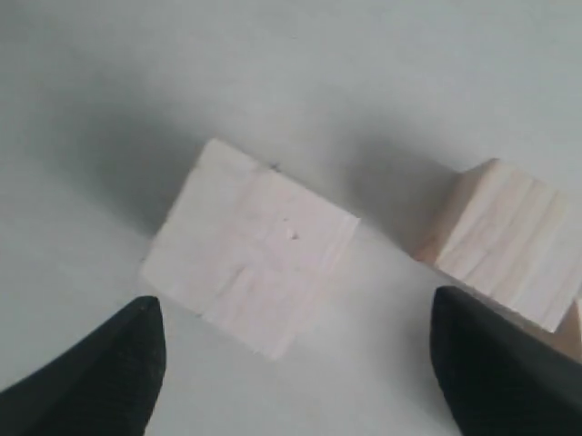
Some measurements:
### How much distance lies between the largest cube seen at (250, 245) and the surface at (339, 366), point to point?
119 mm

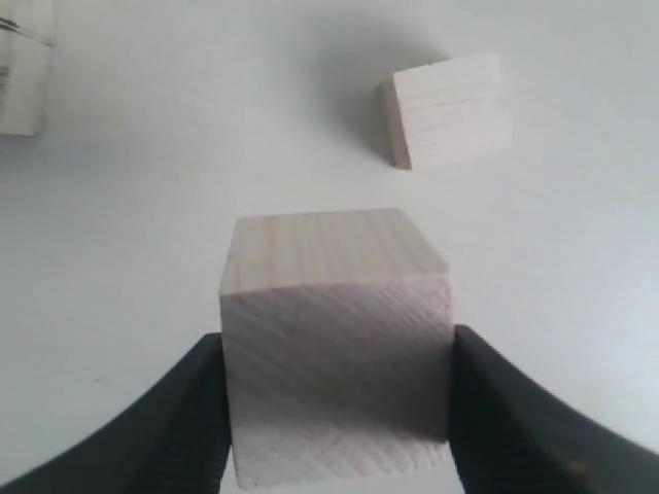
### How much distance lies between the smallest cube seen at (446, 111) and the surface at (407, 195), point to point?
56 mm

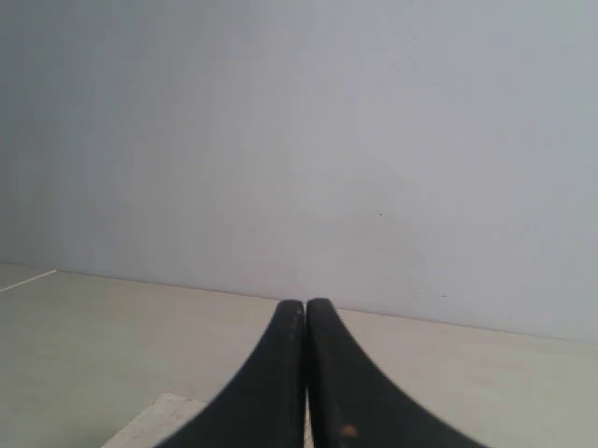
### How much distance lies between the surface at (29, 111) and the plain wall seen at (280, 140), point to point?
559 mm

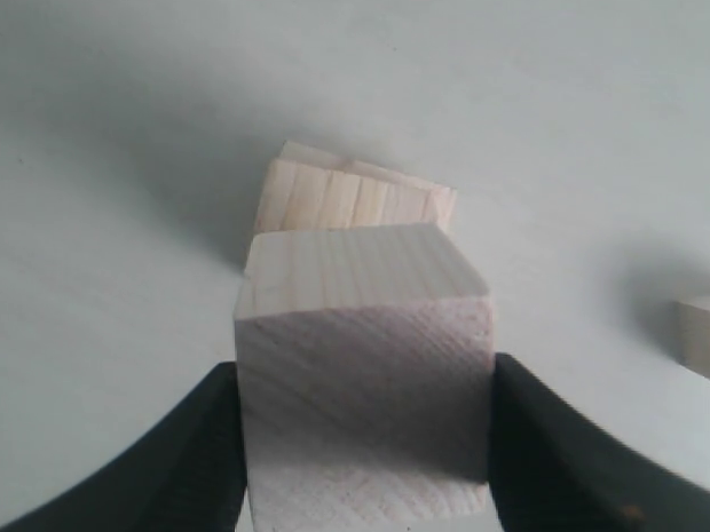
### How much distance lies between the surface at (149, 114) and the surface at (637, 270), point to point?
292 mm

